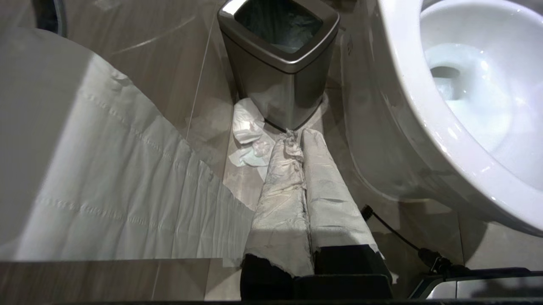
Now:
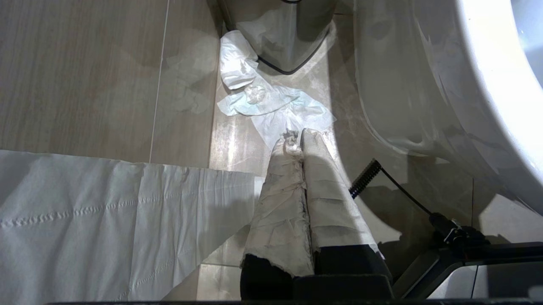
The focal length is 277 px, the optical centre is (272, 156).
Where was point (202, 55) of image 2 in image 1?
[219, 115]
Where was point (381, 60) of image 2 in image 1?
[363, 119]
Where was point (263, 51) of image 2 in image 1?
[268, 115]
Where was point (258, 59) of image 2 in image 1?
[264, 121]
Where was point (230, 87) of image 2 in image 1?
[240, 142]
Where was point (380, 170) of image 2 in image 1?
[372, 214]
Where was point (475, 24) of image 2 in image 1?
[407, 80]
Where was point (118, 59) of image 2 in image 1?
[166, 105]
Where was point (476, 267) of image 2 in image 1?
[455, 282]
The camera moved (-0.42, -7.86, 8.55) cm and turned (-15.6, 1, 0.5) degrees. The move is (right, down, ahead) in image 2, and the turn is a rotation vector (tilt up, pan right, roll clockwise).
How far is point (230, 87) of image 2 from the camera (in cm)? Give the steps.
In image 1: (240, 142)
Lens distortion: small
Without the rotation = (240, 142) rotated by (15.6, -1, -0.5) degrees = (233, 64)
Disparity in y = 64 - 87 = -23 px
Pixels from centre = 64 - 156 = -92 px
Depth = (focal length · move down - pixels from centre · move ahead) / disparity = (277 · (-7.86) - (-92) · 8.55) / (-23) = (-2177.22 - (-786.6)) / (-23) = -1390.62 / (-23) = 60.5 cm
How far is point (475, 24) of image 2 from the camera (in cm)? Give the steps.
In image 1: (407, 80)
Lens distortion: small
Without the rotation = (407, 80) rotated by (15.6, -1, -0.5) degrees = (416, -10)
Disparity in x = 416 - 475 = -59 px
Pixels from centre = 416 - 272 = 144 px
Depth = (focal length · move right - pixels from centre · move ahead) / disparity = (277 · (-0.42) - 144 · 8.55) / (-59) = (-116.34 - 1231.2) / (-59) = -1347.54 / (-59) = 22.8 cm
